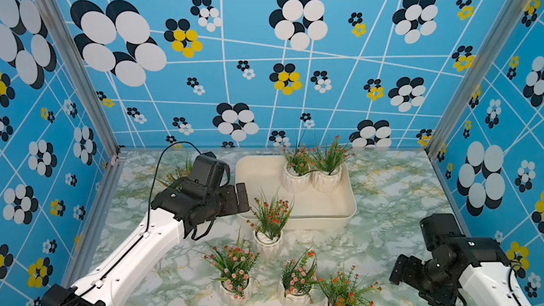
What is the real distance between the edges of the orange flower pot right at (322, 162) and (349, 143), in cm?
10.6
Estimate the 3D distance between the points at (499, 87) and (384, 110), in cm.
31.6
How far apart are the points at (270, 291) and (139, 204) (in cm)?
50.7
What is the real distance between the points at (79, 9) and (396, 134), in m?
1.083
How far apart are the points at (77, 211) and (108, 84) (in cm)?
41.1
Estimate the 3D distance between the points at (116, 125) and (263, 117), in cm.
52.4
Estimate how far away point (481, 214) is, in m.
1.011
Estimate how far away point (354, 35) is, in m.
0.938
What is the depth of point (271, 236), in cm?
92.2
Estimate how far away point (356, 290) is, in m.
0.770
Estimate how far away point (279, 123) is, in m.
1.192
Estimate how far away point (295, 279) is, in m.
0.771
